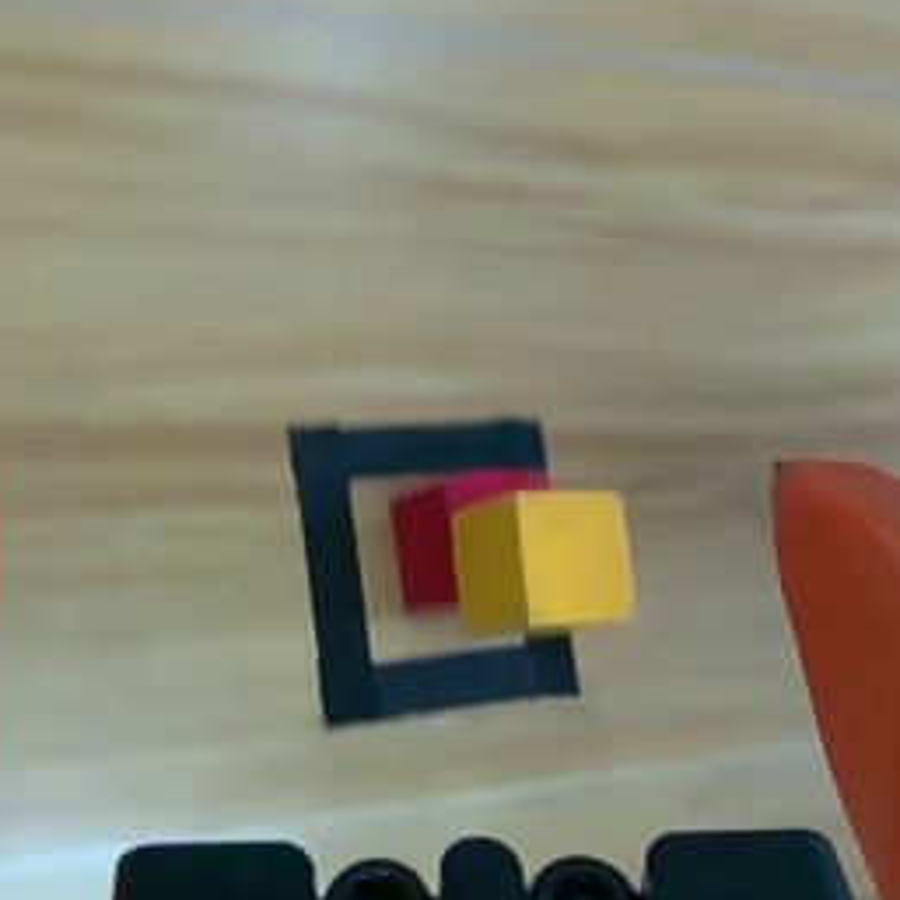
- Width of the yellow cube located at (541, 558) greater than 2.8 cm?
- Yes
